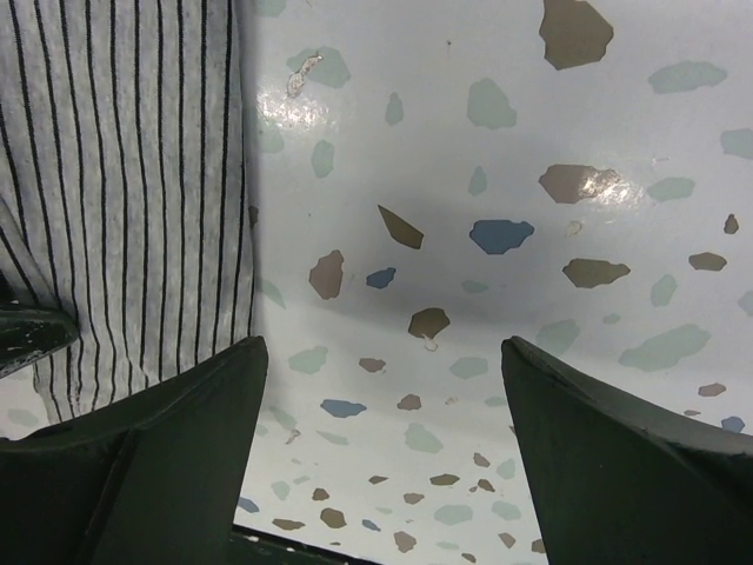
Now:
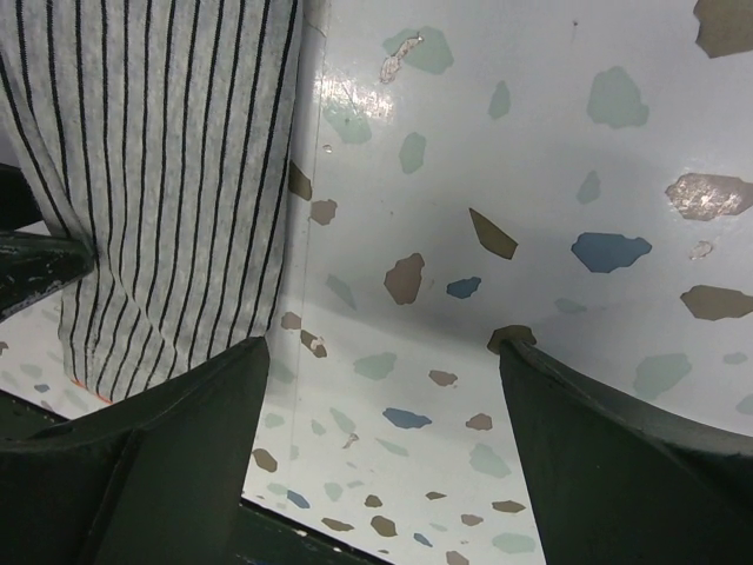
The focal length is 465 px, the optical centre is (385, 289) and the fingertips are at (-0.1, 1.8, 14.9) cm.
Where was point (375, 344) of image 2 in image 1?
[307, 339]
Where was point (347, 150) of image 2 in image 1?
[264, 159]
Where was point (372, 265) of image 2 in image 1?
[296, 265]
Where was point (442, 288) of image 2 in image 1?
[362, 281]
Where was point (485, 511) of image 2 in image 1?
[424, 487]
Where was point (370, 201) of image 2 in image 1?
[288, 205]
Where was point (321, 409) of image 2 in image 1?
[262, 409]
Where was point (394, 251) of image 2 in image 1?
[315, 250]
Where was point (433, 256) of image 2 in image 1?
[351, 251]
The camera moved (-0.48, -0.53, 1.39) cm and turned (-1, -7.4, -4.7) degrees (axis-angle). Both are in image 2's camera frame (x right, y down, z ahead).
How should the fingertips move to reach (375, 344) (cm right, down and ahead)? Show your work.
In image 1: (307, 339)
Lens distortion: small
Without the rotation = (307, 339) rotated by (1, 7.4, 4.7) degrees = (364, 326)
Disparity in y = 326 − 344 = -18 px
Pixels from centre = 326 − 289 = 37 px
Depth = (focal length × move down − pixels from centre × move ahead) ÷ disparity = (465 × (-0.53) − 37 × 1.39) ÷ (-18) = (-246.45 − 51.43) ÷ (-18) = -297.88 ÷ (-18) = 16.5 cm
Right of the camera = (x − centre x) × depth ÷ focal length = (375 − 385) × 16.5 ÷ 465 = -0.4 cm
Down from the camera = (y − centre y) × depth ÷ focal length = (344 − 289) × 16.5 ÷ 465 = 2.0 cm
From the fingertips = (right, down, depth) − fingertips = (-0.4, 2.0, 16.5) − (-0.1, 1.8, 14.9) = (-0.3, 0.2, 1.6) cm
Is that point where the fingertips would close? maybe
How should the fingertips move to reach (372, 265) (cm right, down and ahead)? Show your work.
In image 1: (296, 265)
Lens distortion: small
Without the rotation = (296, 265) rotated by (1, 7.4, 4.7) degrees = (360, 253)
Disparity in x = 360 − 372 = -12 px
Pixels from centre = 360 − 385 = -25 px
Depth = (focal length × move right − pixels from centre × move ahead) ÷ disparity = (465 × (-0.48) − (-25) × 1.39) ÷ (-12) = (-223.2 − (-34.75)) ÷ (-12) = -188.45 ÷ (-12) = 15.7 cm
Right of the camera = (x − centre x) × depth ÷ focal length = (372 − 385) × 15.7 ÷ 465 = -0.4 cm
Down from the camera = (y − centre y) × depth ÷ focal length = (265 − 289) × 15.7 ÷ 465 = -0.8 cm
From the fingertips = (right, down, depth) − fingertips = (-0.4, -0.8, 15.7) − (-0.1, 1.8, 14.9) = (-0.3, -2.6, 0.8) cm
Is that point where the fingertips would close? no
